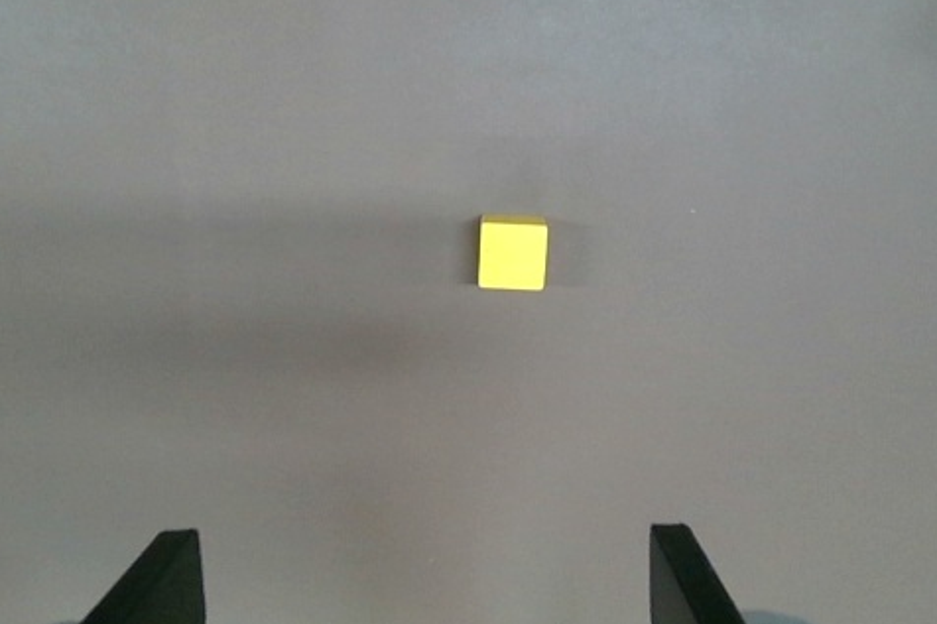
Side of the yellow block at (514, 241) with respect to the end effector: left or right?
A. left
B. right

B. right

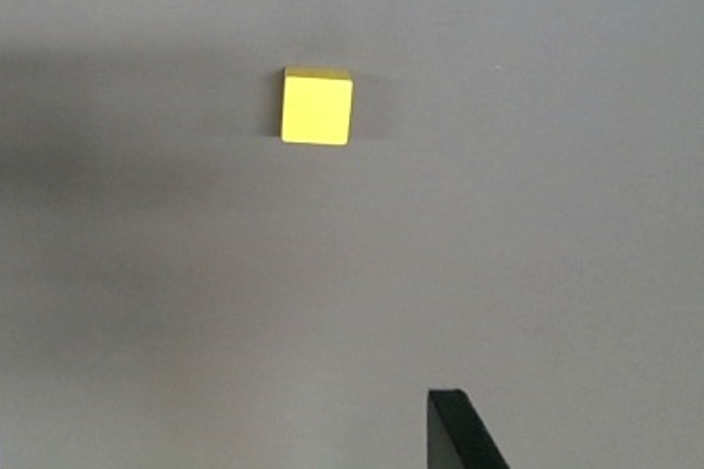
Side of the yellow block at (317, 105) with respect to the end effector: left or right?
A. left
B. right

B. right

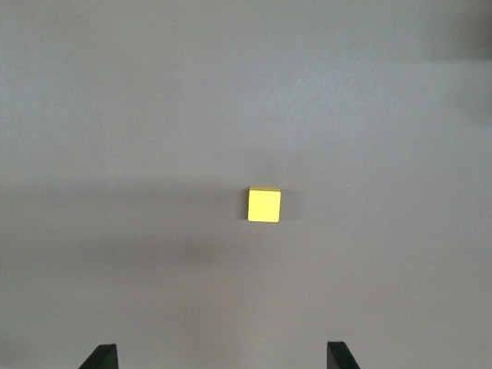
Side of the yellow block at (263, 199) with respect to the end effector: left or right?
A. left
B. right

B. right

